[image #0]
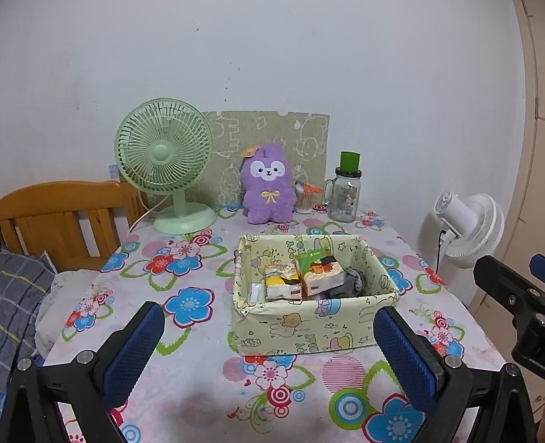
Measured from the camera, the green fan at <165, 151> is 45.9 centimeters away.
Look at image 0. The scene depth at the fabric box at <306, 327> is 26.0 centimeters.
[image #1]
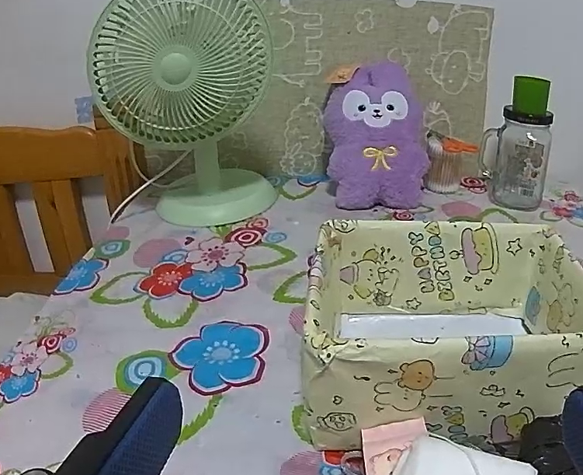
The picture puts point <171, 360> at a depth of 38.4 centimeters.
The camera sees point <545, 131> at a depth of 57.1 centimeters.
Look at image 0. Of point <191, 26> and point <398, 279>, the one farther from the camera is point <191, 26>.
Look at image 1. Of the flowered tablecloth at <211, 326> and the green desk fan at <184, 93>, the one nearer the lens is the flowered tablecloth.
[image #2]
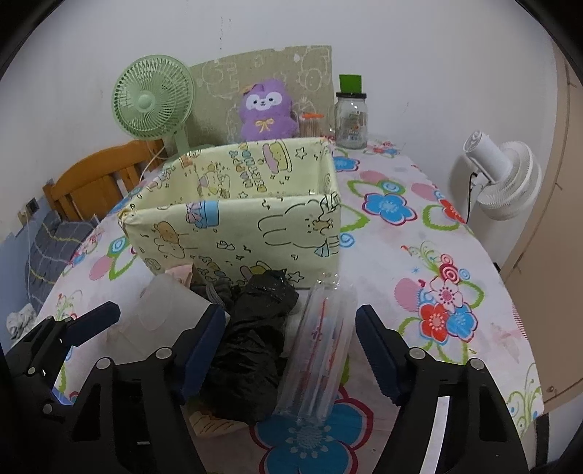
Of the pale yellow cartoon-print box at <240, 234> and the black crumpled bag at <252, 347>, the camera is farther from the pale yellow cartoon-print box.
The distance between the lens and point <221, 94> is 51.5 centimeters.
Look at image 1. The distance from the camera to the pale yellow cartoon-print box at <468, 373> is 24.4 centimeters.
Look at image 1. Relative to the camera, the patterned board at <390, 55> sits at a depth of 67.8 centimeters.
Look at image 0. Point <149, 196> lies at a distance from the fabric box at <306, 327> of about 66.3 centimeters.
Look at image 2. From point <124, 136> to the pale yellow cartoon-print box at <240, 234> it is 79.8 centimeters.
